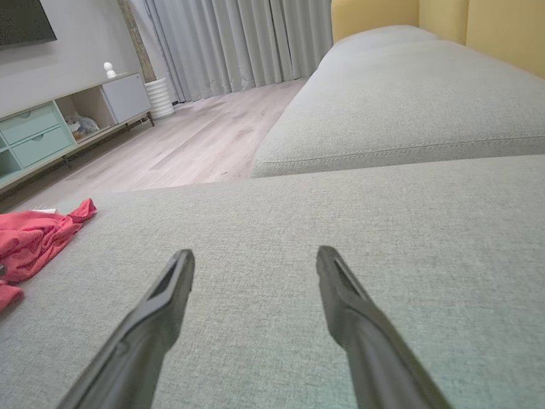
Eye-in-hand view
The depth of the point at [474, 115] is 47.7 cm.
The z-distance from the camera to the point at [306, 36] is 327.0 cm.
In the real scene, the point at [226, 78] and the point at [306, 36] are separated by 98.3 cm, point to point.
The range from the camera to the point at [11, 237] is 26.3 cm.
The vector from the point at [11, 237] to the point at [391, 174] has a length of 37.4 cm.
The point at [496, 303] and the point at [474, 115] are 41.6 cm apart.
